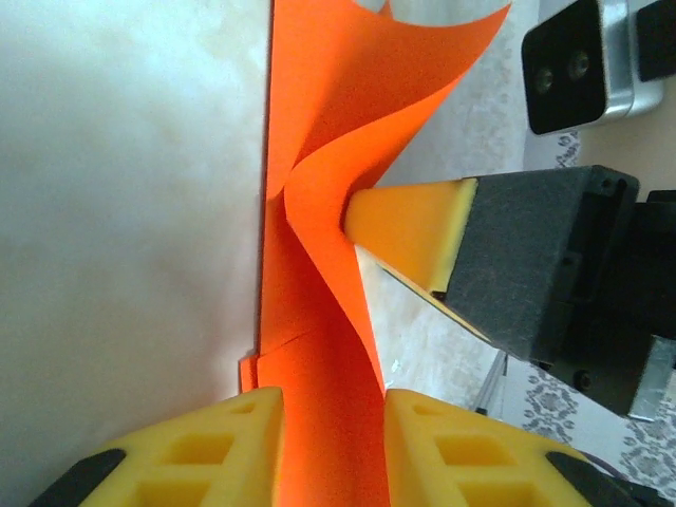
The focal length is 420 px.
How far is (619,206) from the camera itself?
124 mm

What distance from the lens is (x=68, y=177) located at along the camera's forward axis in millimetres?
62

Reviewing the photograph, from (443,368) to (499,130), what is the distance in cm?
21.3

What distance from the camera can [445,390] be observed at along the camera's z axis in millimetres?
304

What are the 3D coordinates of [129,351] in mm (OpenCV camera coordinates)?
(-36, 17, 75)

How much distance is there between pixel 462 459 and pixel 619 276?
84 millimetres

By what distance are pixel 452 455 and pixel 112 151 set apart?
0.256 feet

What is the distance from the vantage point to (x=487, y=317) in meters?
0.12

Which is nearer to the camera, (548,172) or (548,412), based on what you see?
(548,172)

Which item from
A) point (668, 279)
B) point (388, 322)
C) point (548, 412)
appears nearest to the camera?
point (668, 279)

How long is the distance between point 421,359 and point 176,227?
0.19 meters

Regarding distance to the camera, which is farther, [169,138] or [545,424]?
[545,424]

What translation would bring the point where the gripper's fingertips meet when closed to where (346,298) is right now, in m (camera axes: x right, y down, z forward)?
(0.004, -0.022, 0.035)

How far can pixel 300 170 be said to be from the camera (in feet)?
0.36

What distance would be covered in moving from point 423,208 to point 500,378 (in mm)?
559

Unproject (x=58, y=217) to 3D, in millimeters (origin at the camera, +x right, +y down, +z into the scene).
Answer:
(-41, -6, 62)

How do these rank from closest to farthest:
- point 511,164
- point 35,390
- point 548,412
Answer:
point 35,390 → point 511,164 → point 548,412

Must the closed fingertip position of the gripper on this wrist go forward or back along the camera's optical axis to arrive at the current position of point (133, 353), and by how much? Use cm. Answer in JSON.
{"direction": "back", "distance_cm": 1.8}

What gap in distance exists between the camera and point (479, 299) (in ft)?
0.39

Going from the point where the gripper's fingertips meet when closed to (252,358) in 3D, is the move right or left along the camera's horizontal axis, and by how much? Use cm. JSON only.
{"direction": "left", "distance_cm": 2.0}

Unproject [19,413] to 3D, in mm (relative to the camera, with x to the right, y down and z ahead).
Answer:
(-46, 23, 60)

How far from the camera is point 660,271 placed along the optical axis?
11.1 cm

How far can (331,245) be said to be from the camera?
0.13m

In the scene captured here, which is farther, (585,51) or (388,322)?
(388,322)

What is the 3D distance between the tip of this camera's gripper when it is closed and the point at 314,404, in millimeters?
32

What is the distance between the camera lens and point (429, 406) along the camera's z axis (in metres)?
0.08
